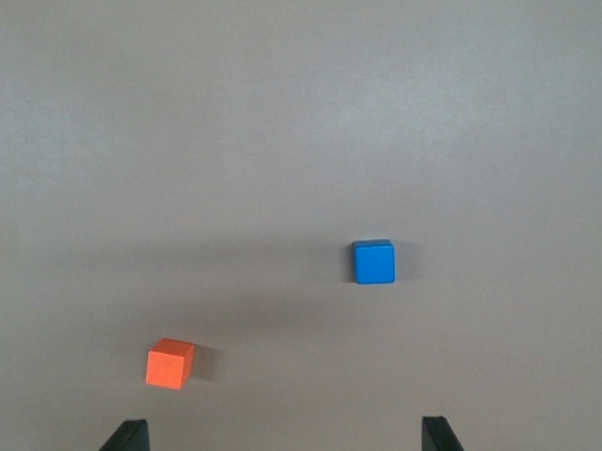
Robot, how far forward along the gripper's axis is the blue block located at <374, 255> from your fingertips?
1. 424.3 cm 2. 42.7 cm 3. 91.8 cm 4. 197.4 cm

2

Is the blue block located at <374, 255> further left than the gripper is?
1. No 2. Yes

1

